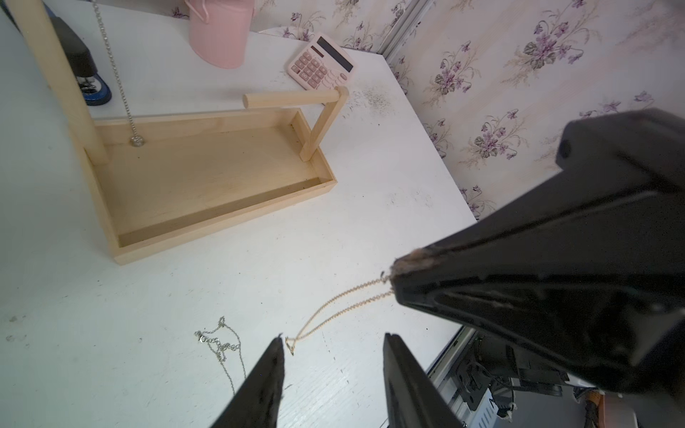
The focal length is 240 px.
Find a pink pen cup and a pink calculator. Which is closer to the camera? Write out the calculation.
Pink pen cup: pixel (221, 29), depth: about 37.5 cm
Pink calculator: pixel (321, 63), depth: about 54.6 cm
Depths: 37.5 < 54.6
Answer: pink pen cup
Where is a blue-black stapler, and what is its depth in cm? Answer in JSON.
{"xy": [85, 70], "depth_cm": 27.9}
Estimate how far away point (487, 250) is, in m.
0.079
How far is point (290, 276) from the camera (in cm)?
35.2
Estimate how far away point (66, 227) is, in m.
0.252
